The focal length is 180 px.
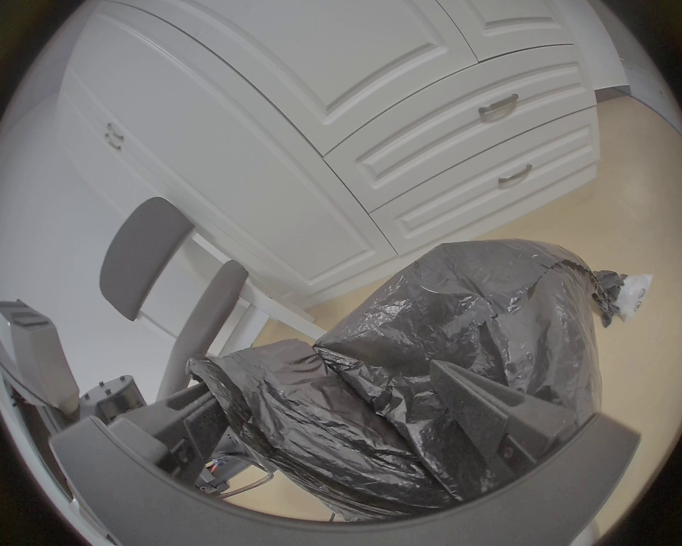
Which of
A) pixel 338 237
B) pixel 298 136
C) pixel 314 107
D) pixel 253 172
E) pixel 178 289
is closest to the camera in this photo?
pixel 314 107

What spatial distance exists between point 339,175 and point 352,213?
11.0cm

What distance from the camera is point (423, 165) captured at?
0.359m

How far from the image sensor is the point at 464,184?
14.72 inches

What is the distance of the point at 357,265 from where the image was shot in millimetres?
619

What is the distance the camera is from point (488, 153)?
304 millimetres

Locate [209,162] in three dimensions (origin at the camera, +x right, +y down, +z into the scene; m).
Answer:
(-0.342, -0.289, 0.366)

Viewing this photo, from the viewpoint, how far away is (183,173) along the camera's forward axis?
1.242 ft

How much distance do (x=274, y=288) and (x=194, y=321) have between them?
0.508m

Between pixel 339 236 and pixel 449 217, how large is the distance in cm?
31.7

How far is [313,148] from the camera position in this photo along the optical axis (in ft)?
1.157

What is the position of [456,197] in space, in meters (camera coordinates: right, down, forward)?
(0.298, -0.198, 0.403)

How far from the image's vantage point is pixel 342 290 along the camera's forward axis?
737 mm

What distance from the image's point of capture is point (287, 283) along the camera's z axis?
2.377 ft

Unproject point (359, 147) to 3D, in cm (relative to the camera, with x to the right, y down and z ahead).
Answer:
(4.1, -27.1, 34.5)

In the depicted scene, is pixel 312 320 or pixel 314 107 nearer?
pixel 314 107

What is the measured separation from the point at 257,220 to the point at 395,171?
0.402 metres

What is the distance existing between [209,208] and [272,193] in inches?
9.03

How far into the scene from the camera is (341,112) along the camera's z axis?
0.961ft

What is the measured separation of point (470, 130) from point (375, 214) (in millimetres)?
306

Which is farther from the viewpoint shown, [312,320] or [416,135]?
[312,320]

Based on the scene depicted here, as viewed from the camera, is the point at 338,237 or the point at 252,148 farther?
the point at 338,237

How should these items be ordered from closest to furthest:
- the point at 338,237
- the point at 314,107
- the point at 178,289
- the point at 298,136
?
the point at 314,107 < the point at 298,136 < the point at 338,237 < the point at 178,289
